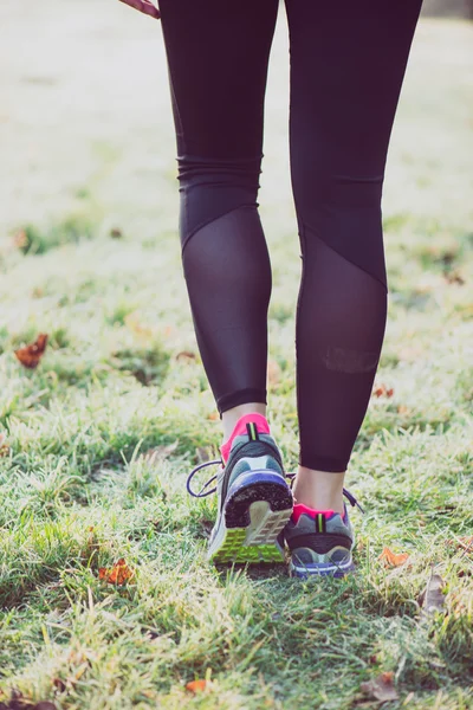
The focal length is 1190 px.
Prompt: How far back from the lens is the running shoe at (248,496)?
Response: 147.6 centimeters

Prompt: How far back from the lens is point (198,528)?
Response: 171.2 centimeters

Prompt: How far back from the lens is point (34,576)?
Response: 156.7 centimeters

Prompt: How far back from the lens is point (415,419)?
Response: 209.4 centimeters

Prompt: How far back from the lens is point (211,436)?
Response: 199.5 centimeters

